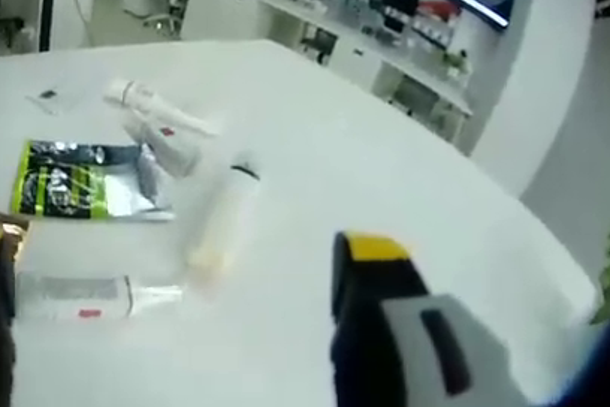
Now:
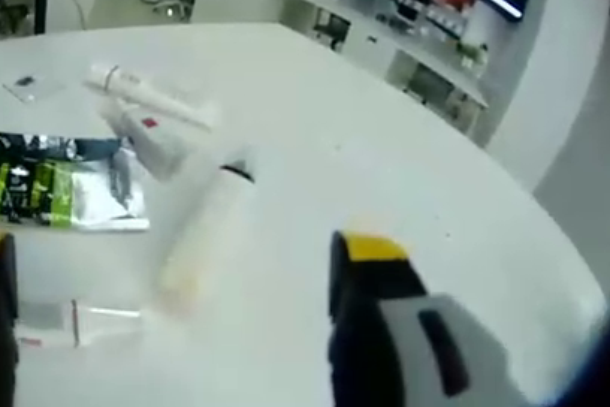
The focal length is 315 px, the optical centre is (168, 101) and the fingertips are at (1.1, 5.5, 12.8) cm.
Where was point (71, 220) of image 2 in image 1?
[107, 214]
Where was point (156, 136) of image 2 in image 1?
[174, 144]
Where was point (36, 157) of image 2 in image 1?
[70, 162]
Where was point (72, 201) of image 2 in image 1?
[107, 198]
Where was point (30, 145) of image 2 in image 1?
[63, 152]
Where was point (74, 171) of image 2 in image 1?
[105, 173]
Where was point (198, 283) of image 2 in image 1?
[220, 261]
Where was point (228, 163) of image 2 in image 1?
[236, 164]
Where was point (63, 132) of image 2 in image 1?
[90, 140]
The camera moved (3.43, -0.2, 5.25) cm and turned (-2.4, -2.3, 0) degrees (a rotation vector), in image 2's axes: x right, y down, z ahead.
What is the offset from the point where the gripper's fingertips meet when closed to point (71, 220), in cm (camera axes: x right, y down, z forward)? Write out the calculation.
In image 1: (107, 214)
Lens distortion: too large to triangulate
Depth by eye ≈ 23.5 cm
Right of the camera ≈ -7.9 cm
Down from the camera ≈ 9.7 cm
From the fingertips = (right, down, depth) − fingertips = (-7.9, 9.7, 23.5) − (1.1, 5.5, 12.8) = (-9.0, 4.2, 10.7) cm
Would closing now pinch that exact spot? no
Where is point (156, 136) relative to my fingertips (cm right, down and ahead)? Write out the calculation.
In image 1: (174, 144)
Lens distortion: small
With the camera's turn undone = (174, 144) rotated by (2.4, 2.3, 0) degrees = (187, 131)
Disparity in x = 187 − 156 = 31 px
Pixels from centre = 187 − 168 = 19 px
Depth = (focal length × move right − pixels from centre × move ahead) ÷ disparity = (315 × 3.43 − 19 × 5.25) ÷ 31 = (1080.45 − 99.75) ÷ 31 = 980.7 ÷ 31 = 31.6 cm
Right of the camera = (x − centre x) × depth ÷ focal length = (156 − 168) × 31.6 ÷ 315 = -1.2 cm
Down from the camera = (y − centre y) × depth ÷ focal length = (136 − 101) × 31.6 ÷ 315 = 3.5 cm
From the fingertips = (right, down, depth) − fingertips = (-1.2, 3.5, 31.6) − (1.1, 5.5, 12.8) = (-2.3, -2.0, 18.8) cm
Would closing now pinch that exact spot? no
